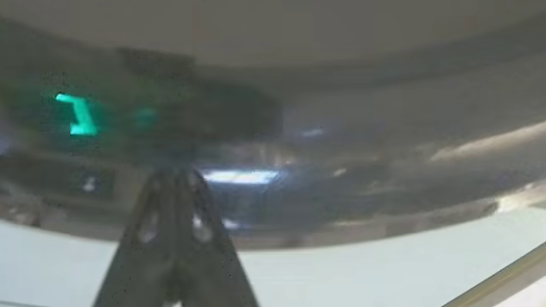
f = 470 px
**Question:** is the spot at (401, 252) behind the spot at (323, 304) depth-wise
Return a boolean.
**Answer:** False

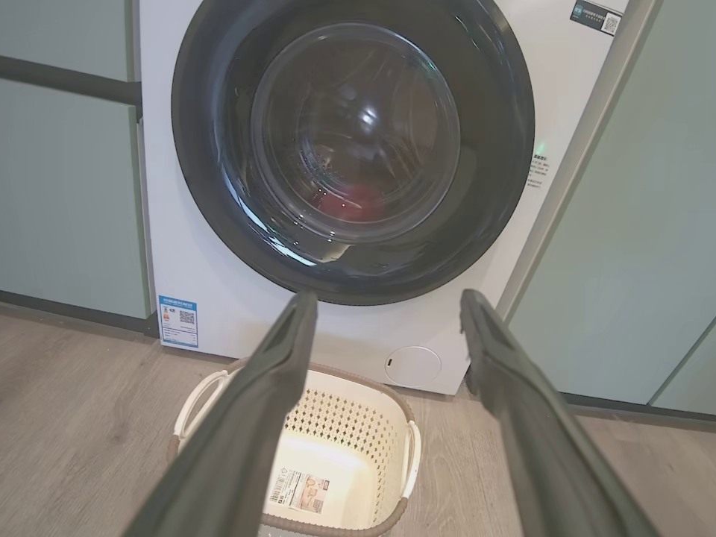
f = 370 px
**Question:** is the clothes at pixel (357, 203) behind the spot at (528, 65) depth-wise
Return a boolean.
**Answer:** True

